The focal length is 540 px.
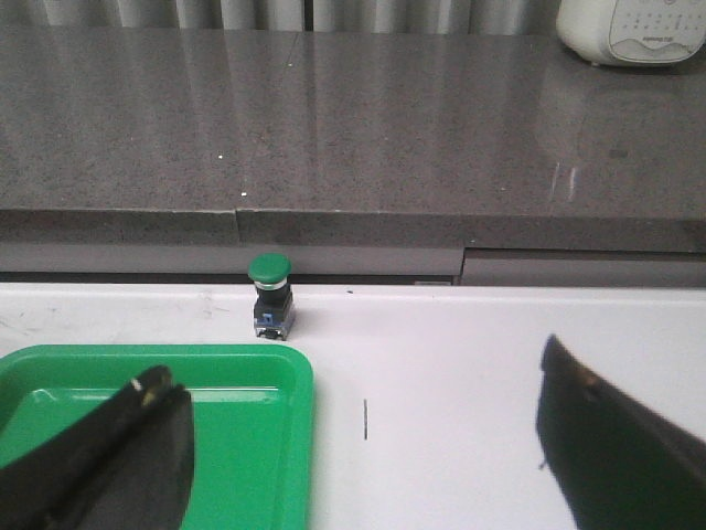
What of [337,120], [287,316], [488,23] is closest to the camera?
[287,316]

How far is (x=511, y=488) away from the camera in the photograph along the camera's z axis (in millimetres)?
395

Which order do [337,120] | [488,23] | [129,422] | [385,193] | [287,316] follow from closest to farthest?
1. [129,422]
2. [287,316]
3. [385,193]
4. [337,120]
5. [488,23]

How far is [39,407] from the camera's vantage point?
1.451ft

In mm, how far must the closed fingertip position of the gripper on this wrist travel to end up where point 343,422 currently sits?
338

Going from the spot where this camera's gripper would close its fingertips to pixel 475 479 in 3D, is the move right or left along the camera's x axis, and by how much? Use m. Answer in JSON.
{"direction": "right", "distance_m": 0.089}

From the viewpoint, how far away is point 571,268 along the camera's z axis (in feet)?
1.869

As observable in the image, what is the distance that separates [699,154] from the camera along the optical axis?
2.072 feet

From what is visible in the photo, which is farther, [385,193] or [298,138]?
[298,138]

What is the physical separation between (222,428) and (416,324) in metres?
0.205

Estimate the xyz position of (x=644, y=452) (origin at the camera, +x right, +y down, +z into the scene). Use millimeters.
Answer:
(42, 28, 78)

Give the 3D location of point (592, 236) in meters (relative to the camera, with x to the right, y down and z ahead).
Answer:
(0.236, -0.015, 0.530)

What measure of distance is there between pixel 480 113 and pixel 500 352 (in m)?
0.355

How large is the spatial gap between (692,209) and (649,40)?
40.9cm

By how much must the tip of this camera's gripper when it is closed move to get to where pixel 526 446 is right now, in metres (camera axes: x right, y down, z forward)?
(0.134, 0.118, 0.305)

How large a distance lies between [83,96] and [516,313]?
627 mm

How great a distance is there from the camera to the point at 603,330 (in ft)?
1.725

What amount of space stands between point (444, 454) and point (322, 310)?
7.40 inches

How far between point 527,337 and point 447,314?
0.256 ft

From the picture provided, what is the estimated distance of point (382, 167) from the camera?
59.3 cm

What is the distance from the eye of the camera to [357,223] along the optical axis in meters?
0.525

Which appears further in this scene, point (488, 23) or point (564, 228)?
point (488, 23)

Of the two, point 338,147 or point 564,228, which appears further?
point 338,147

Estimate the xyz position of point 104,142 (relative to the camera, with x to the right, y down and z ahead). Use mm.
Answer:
(-281, -125, 628)

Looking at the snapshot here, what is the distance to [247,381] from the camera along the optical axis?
461 millimetres

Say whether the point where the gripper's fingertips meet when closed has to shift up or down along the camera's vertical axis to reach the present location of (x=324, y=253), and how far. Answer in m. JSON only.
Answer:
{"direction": "up", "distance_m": 0.031}

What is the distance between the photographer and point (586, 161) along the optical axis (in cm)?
61.1
